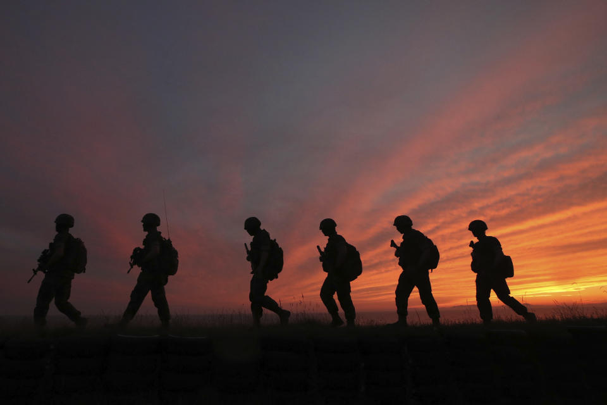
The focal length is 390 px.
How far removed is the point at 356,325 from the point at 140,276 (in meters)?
4.98

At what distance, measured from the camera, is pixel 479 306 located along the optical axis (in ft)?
31.2

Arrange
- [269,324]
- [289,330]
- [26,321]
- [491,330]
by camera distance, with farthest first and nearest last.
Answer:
1. [26,321]
2. [269,324]
3. [289,330]
4. [491,330]

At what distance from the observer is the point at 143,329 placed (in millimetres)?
7781

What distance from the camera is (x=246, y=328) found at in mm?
7453

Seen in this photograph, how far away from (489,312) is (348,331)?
4.50 metres

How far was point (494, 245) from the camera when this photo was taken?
9.48 metres

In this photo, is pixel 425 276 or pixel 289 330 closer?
pixel 289 330

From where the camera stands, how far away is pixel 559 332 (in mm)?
5504

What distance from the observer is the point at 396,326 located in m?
8.38

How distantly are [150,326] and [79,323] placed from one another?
166 cm

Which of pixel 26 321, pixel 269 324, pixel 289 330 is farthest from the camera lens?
pixel 26 321

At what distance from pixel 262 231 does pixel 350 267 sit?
2.20 m

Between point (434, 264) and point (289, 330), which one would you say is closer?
point (289, 330)

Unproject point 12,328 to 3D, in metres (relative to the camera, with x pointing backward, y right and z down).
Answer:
(-8.48, -6.31, 2.74)

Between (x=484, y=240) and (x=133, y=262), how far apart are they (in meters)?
8.36

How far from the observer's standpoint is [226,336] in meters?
6.06

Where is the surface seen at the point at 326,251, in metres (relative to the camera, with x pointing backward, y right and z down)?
(-9.20, 0.54, 1.15)

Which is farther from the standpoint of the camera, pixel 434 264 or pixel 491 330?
pixel 434 264

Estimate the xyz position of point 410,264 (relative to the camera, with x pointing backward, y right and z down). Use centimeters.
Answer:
(-928, 253, 147)

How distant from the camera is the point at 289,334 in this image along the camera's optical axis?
5.59m

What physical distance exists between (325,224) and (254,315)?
8.60 feet

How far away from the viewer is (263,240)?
866cm
